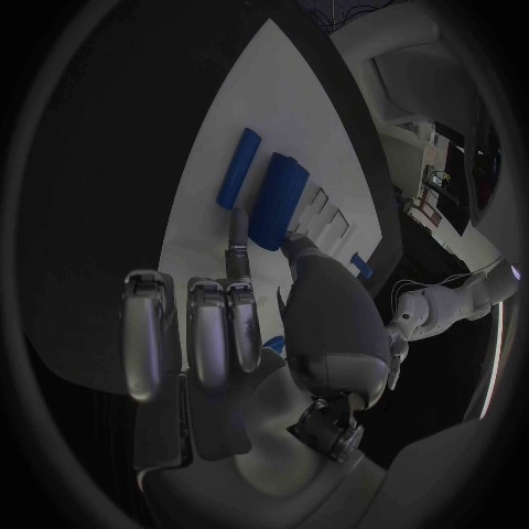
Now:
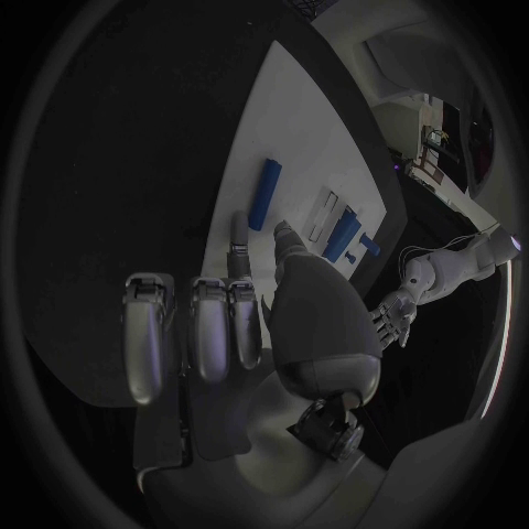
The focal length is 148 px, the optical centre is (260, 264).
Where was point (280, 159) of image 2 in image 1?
[262, 134]
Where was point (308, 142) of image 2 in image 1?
[298, 127]
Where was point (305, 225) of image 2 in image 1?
hidden
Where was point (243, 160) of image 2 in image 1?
[219, 127]
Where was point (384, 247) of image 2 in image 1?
[377, 272]
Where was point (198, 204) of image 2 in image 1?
[166, 166]
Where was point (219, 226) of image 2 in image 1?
[186, 196]
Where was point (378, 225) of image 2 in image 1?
[372, 249]
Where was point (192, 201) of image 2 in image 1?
[160, 161]
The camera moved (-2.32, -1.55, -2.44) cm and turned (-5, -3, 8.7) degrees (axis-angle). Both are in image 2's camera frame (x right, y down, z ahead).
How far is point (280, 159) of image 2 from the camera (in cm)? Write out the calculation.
Same point in image 1: (262, 134)
Lens distortion: too large to triangulate
Depth ≈ 11.9 cm
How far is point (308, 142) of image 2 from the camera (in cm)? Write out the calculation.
Same point in image 1: (298, 127)
Lens distortion: too large to triangulate
Depth ≈ 12.1 cm
